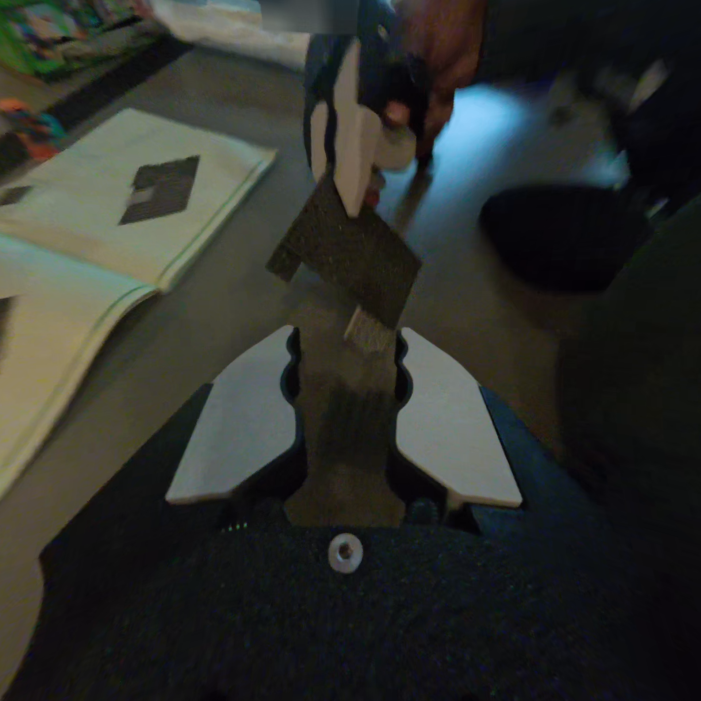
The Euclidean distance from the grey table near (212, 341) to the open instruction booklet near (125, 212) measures 15.1 centimeters.
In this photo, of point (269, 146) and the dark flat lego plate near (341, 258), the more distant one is point (269, 146).
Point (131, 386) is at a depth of 18.9 centimeters.
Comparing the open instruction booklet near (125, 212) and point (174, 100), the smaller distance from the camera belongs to the open instruction booklet near (125, 212).
